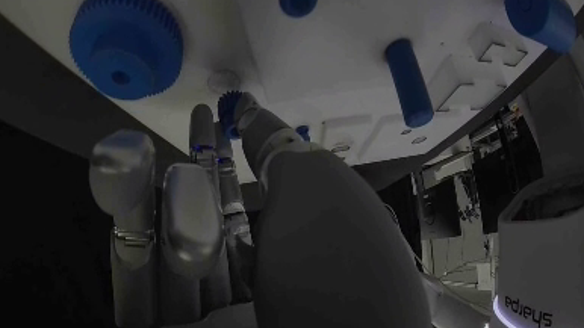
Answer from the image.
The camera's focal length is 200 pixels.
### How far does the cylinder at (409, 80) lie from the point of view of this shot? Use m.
0.084 m

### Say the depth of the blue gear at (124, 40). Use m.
0.070 m

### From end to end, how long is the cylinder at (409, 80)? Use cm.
3.9 cm

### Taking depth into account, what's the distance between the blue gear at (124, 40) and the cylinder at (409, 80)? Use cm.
13.8 cm

